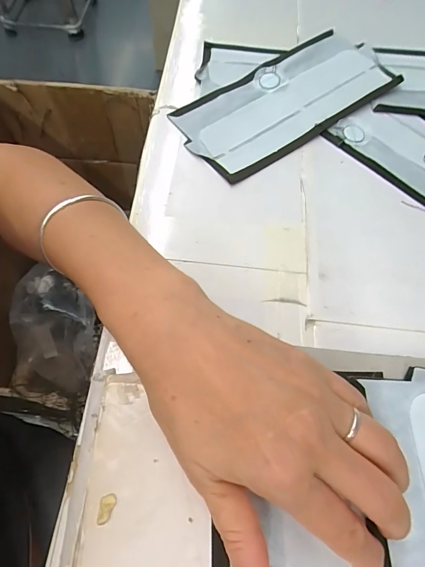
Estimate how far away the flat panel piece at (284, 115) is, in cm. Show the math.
Opposite edges: (192, 154), (375, 55)
Real size ≈ 21.6 cm
Apparent size = sqrt((375 - 192)^2 + (154 - 55)^2) = 208 px
Focal length ≈ 350 px
Depth = focal length * real size / apparent size = 350 * 21.6 / 208 = 36.3 cm
